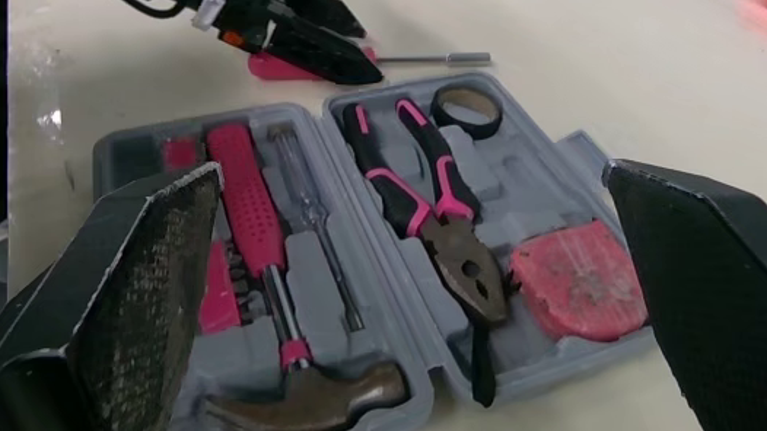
> If this picture were rotated 90 degrees counterclockwise, which of the pink ribbed handle or the black tape roll would be further left?
The black tape roll.
> If fog creeps into the image from the top edge, which of the black tape roll or the pink ribbed handle is swallowed first?
The black tape roll.
> Supposing the image were spun a quarter turn twice, would the pink ribbed handle lie to the left or right of the black tape roll?
Right.
> If a robot asked for the rightmost of the pink ribbed handle and the black tape roll picked the pink ribbed handle, did it make a mistake?
Yes.
